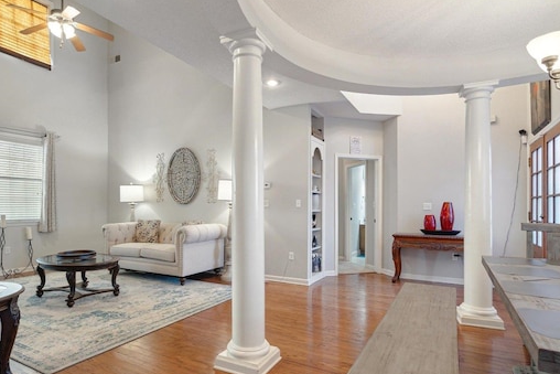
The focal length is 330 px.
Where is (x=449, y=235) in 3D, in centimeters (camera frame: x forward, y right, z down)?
(452, 226, 66)

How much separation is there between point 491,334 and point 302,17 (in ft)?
10.1

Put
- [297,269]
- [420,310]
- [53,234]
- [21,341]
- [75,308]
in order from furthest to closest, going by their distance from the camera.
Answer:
[53,234] > [297,269] > [75,308] > [21,341] > [420,310]

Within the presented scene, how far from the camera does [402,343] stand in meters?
1.59

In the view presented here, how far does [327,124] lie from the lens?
5427mm

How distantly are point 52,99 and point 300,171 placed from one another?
15.7 feet

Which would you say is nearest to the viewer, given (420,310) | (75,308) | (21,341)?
(420,310)

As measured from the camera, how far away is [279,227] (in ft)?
15.9

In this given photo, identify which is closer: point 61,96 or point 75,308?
point 75,308

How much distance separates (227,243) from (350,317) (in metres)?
2.53

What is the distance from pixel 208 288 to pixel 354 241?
14.3ft

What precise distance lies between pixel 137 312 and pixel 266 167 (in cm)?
270

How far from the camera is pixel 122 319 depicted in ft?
10.0

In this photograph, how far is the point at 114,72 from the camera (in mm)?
6820

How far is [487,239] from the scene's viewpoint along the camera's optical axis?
125 inches

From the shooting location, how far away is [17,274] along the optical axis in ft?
16.4

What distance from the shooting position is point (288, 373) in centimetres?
213

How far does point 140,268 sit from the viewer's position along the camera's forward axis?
477cm

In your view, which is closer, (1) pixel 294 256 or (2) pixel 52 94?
(1) pixel 294 256

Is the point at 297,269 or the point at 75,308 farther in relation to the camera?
the point at 297,269

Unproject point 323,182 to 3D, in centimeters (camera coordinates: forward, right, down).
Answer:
(528, 68, -6)

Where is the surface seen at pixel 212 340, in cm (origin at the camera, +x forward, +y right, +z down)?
(264, -57, 128)

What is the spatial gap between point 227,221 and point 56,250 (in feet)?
10.9
